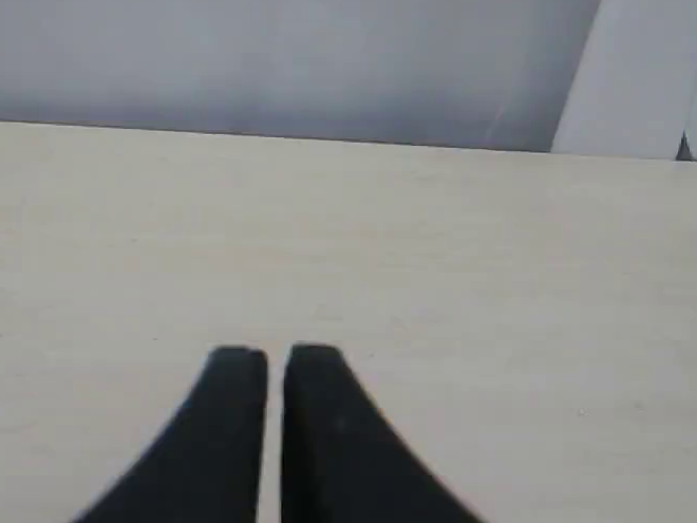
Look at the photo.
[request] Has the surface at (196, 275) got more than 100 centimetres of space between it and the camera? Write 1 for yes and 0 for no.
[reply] 0
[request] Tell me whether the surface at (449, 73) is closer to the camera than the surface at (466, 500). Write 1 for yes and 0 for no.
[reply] 0
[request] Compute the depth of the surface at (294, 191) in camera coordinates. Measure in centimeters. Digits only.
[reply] 62.0
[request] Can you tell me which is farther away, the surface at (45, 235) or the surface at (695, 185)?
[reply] surface at (695, 185)
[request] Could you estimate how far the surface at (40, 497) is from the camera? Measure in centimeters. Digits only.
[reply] 36.3
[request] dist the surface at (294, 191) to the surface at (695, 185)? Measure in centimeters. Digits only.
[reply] 30.4
